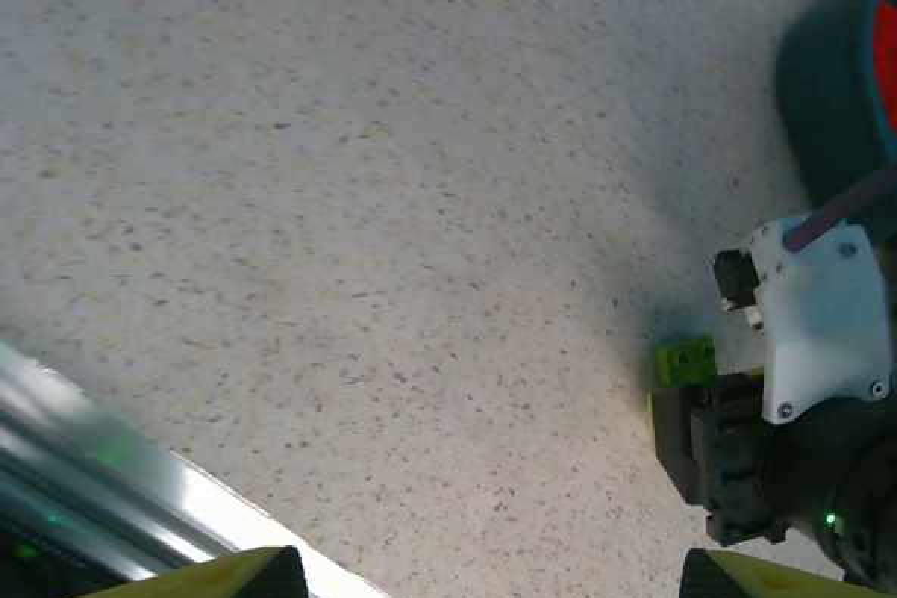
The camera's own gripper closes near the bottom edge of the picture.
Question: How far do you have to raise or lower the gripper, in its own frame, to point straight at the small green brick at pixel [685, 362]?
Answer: Down: 0.072 meters

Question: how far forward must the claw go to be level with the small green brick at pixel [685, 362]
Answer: About 0.218 meters

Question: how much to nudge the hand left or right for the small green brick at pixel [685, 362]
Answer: Right: 0.103 meters

